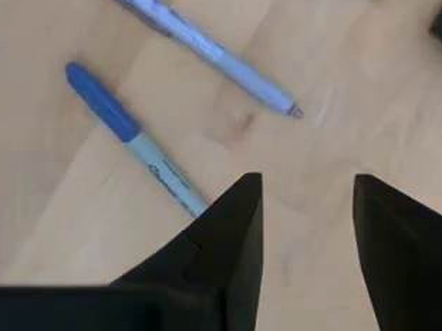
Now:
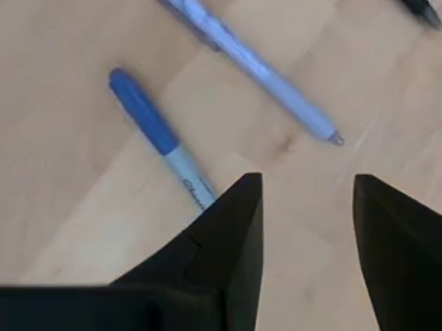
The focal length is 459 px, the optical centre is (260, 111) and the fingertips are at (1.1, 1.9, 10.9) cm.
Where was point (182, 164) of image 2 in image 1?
[145, 150]
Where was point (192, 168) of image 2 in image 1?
[156, 153]
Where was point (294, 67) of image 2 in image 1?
[247, 45]
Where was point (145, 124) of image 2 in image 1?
[106, 114]
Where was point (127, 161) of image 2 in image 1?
[91, 152]
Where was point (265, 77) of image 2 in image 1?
[218, 58]
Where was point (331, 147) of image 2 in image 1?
[292, 120]
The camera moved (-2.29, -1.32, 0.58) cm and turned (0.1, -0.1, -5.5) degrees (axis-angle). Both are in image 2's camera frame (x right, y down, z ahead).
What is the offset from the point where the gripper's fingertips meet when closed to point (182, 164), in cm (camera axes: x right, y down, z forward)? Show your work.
In image 1: (145, 150)
Lens distortion: small
Corrected for the turn = (145, 150) rotated by (-0.1, 0.1, 5.5) degrees = (143, 140)
Disparity in x = 143 − 182 = -39 px
Pixels from centre = 143 − 260 = -117 px
Depth = (focal length × move right − pixels from centre × move ahead) / disparity = (459 × (-2.29) − (-117) × 0.58) / (-39) = (-1051.11 − (-67.86)) / (-39) = -983.25 / (-39) = 25.2 cm
Right of the camera = (x − centre x) × depth / focal length = (182 − 260) × 25.2 / 459 = -4.3 cm
Down from the camera = (y − centre y) × depth / focal length = (164 − 111) × 25.2 / 459 = 2.9 cm
From the fingertips = (right, down, depth) − fingertips = (-4.3, 2.9, 25.2) − (1.1, 1.9, 10.9) = (-5.4, 1.0, 14.3) cm
Is that point where the fingertips would close? no
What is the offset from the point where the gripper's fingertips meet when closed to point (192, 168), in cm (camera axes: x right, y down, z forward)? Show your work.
In image 1: (156, 153)
Lens distortion: small
Corrected for the turn = (156, 153) rotated by (-0.1, 0.1, 5.5) degrees = (153, 144)
Disparity in x = 153 − 192 = -39 px
Pixels from centre = 153 − 260 = -107 px
Depth = (focal length × move right − pixels from centre × move ahead) / disparity = (459 × (-2.29) − (-107) × 0.58) / (-39) = (-1051.11 − (-62.06)) / (-39) = -989.05 / (-39) = 25.4 cm
Right of the camera = (x − centre x) × depth / focal length = (192 − 260) × 25.4 / 459 = -3.8 cm
Down from the camera = (y − centre y) × depth / focal length = (168 − 111) × 25.4 / 459 = 3.2 cm
From the fingertips = (right, down, depth) − fingertips = (-3.8, 3.2, 25.4) − (1.1, 1.9, 10.9) = (-4.9, 1.3, 14.5) cm
Is that point where the fingertips would close? no
